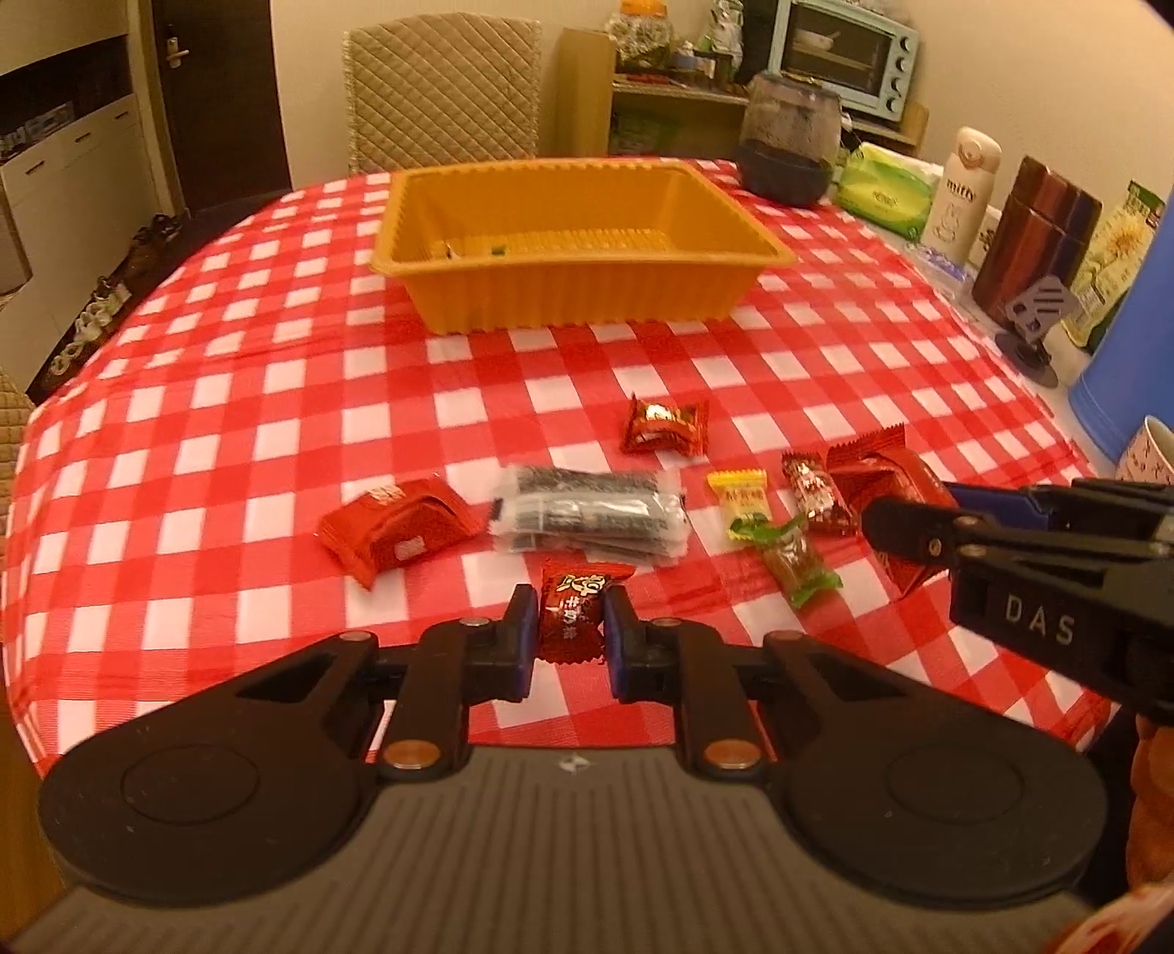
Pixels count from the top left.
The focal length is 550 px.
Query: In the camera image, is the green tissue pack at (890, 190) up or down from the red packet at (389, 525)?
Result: Up.
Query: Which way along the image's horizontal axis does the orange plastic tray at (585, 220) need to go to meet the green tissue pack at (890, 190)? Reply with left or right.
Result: Right.
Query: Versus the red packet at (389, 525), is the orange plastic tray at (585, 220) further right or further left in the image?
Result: Right.
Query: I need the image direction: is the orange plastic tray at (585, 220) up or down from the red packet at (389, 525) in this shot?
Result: Up.
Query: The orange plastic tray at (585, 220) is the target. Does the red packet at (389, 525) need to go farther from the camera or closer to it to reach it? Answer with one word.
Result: Farther.
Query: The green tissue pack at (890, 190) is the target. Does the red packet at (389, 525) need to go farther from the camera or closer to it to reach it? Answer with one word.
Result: Farther.
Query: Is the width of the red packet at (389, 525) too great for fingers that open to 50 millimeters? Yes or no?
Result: No.
